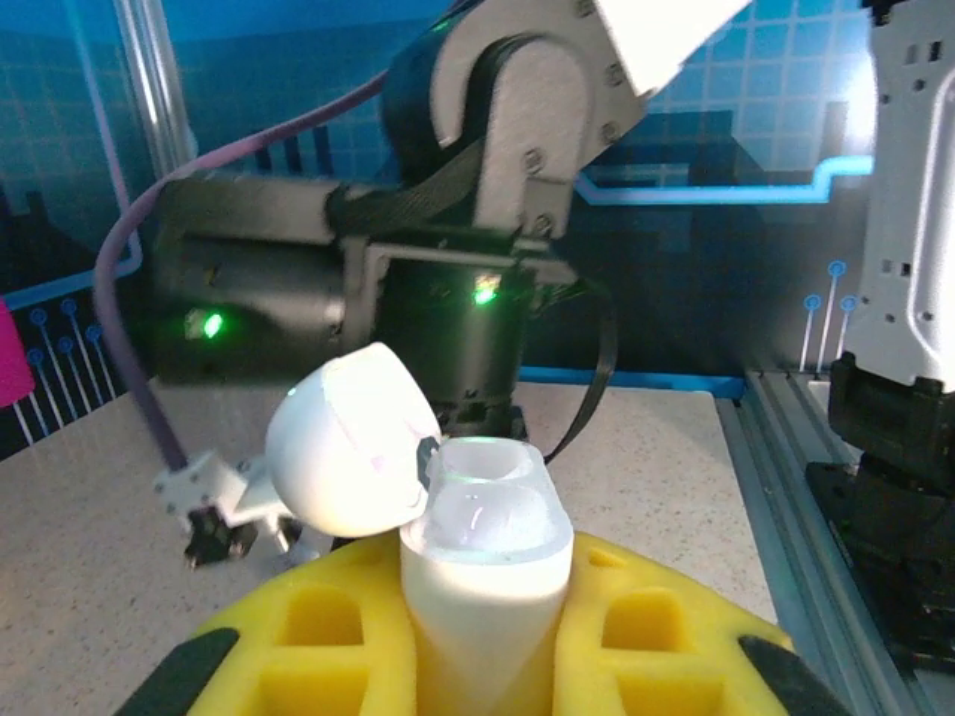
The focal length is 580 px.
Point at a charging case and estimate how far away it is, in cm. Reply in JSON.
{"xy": [485, 560], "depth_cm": 6.2}
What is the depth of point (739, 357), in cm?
68.9
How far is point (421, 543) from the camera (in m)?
0.065
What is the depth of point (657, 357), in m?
0.714
